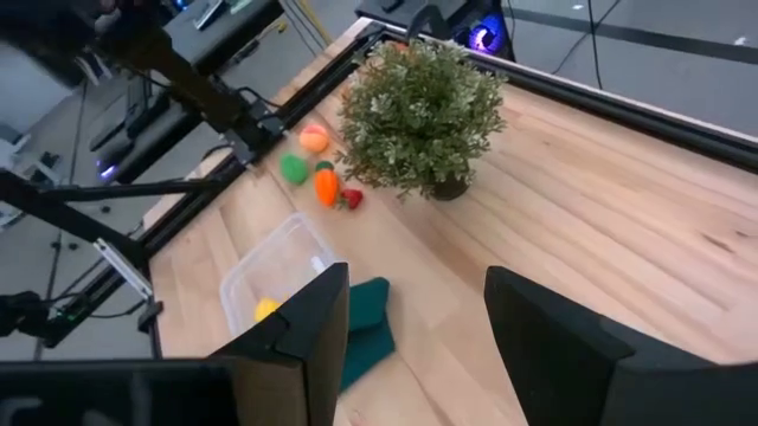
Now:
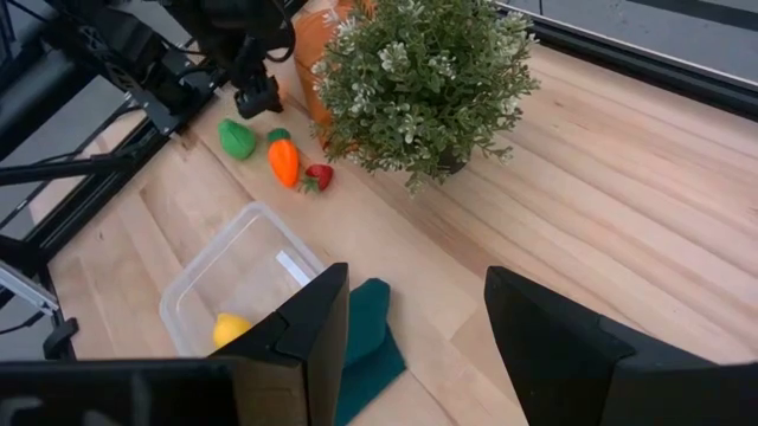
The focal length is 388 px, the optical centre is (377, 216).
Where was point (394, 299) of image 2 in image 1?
[393, 293]
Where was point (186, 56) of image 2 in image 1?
[266, 106]
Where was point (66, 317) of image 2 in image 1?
[156, 300]
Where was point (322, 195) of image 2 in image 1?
[352, 213]
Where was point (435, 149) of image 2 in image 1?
[416, 170]
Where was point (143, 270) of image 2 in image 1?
[214, 267]
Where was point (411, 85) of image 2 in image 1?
[398, 123]
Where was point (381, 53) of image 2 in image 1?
[372, 101]
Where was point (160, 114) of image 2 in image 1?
[242, 149]
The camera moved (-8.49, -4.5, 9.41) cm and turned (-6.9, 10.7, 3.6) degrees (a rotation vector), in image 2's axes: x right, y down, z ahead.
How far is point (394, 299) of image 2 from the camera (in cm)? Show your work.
Match in image 1: (393, 293)
Lens distortion: small
Without the rotation = (393, 293) rotated by (6.9, -10.7, -3.6) degrees = (324, 247)
Disparity in x = 324 - 394 = -70 px
Pixels from centre = 324 - 377 = -53 px
Depth = (focal length · move right - pixels from centre · move ahead) / disparity = (388 · (-8.49) - (-53) · 9.41) / (-70) = (-3294.12 - (-498.73)) / (-70) = -2795.39 / (-70) = 39.9 cm
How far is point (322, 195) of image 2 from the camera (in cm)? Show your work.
Match in image 1: (352, 213)
Lens distortion: small
Without the rotation = (352, 213) rotated by (6.9, -10.7, -3.6) degrees = (275, 169)
Disparity in x = 275 - 322 = -47 px
Pixels from centre = 275 - 377 = -102 px
Depth = (focal length · move right - pixels from centre · move ahead) / disparity = (388 · (-8.49) - (-102) · 9.41) / (-47) = (-3294.12 - (-959.82)) / (-47) = -2334.3 / (-47) = 49.7 cm
